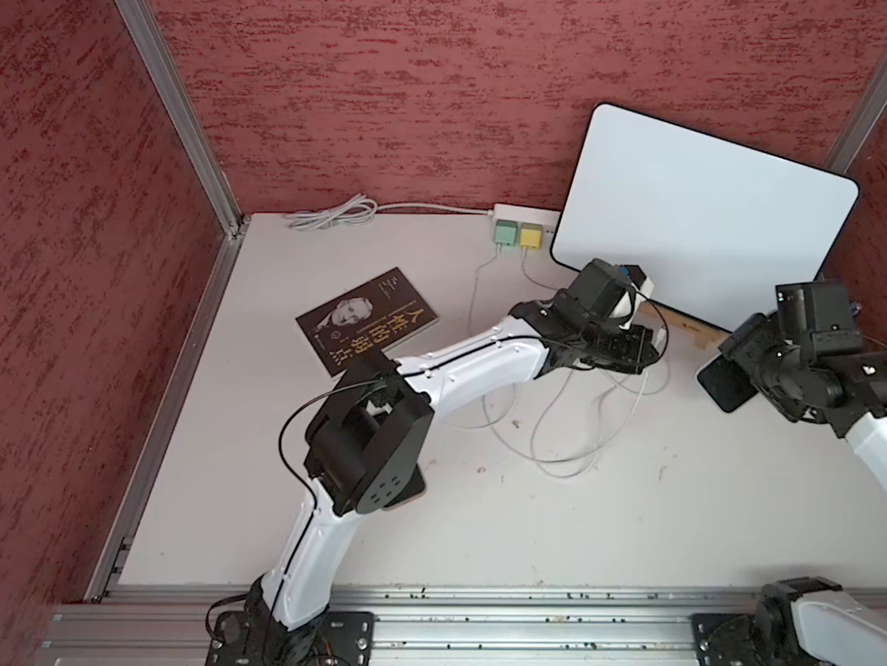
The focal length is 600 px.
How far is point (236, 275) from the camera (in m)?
1.14
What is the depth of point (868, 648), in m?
0.54
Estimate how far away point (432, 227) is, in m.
1.22
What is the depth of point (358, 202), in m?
1.20
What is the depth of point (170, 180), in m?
1.04
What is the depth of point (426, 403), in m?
0.53
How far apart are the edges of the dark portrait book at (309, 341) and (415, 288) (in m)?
0.21
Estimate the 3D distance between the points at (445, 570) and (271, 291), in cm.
58.7
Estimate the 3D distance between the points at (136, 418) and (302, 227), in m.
0.44
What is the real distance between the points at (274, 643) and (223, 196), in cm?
84.2
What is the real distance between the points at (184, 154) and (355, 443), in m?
0.81
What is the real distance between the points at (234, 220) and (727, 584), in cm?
109.5
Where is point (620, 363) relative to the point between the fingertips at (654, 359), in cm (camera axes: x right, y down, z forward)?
-6.7, -0.6, -8.0
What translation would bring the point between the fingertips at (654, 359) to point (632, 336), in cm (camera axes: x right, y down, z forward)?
-5.1, -4.2, -8.1
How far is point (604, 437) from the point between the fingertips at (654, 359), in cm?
15.3
